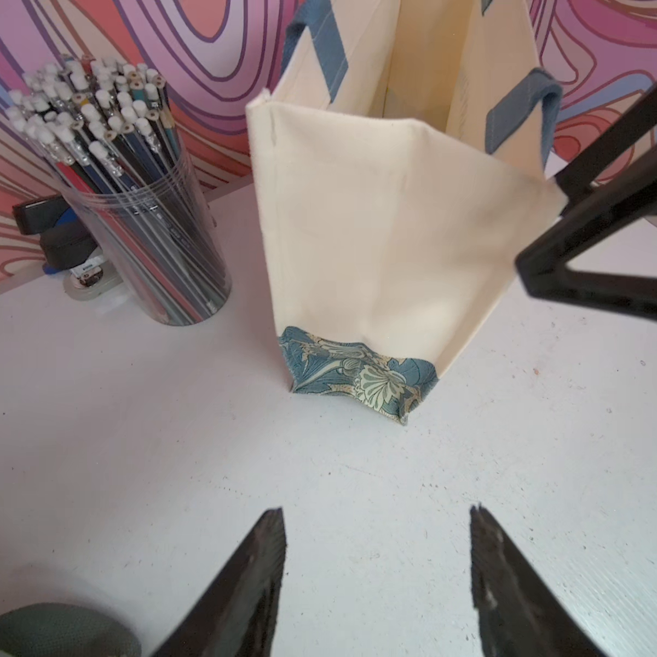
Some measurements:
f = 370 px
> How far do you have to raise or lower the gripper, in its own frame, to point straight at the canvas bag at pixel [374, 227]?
up: 4.7cm
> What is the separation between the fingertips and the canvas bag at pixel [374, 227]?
approximately 12.2cm
